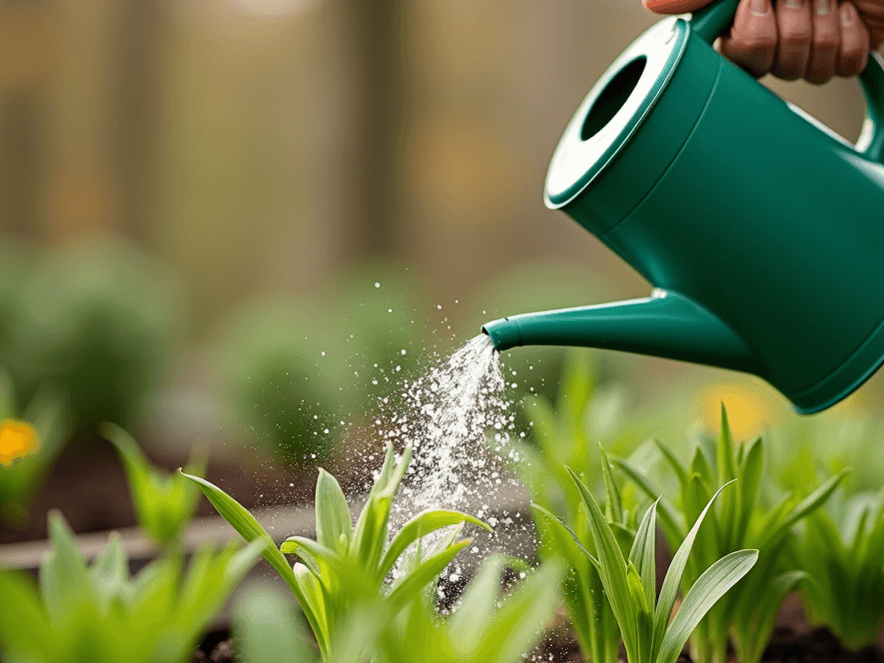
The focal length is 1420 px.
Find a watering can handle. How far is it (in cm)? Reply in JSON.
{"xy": [868, 80], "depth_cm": 83.4}
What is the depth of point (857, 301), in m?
0.76
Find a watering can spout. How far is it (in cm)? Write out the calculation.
Location: (634, 331)
Edges: (484, 325), (755, 352)
Span in pixels = √((755 − 484)² + (352 − 325)²) = 272 px
Real span ≈ 14.4 cm
Depth = focal length × real span ÷ span in pixels = 1420 × 14.4 ÷ 272 = 75.2 cm
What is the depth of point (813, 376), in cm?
77.6
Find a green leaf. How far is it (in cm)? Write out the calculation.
Location: (609, 565)
Edges: (572, 471), (634, 647)
Span in pixels = √((634 − 572)² + (647 − 471)²) = 187 px
Real span ≈ 9.4 cm
Depth = focal length × real span ÷ span in pixels = 1420 × 9.4 ÷ 187 = 71.4 cm
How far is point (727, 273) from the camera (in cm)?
75.5
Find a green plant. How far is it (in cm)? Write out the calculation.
Location: (351, 548)
Edges: (247, 540), (490, 527)
Span in pixels = √((490 − 247)² + (540 − 527)²) = 243 px
Real span ≈ 12.2 cm
Depth = focal length × real span ÷ span in pixels = 1420 × 12.2 ÷ 243 = 71.3 cm
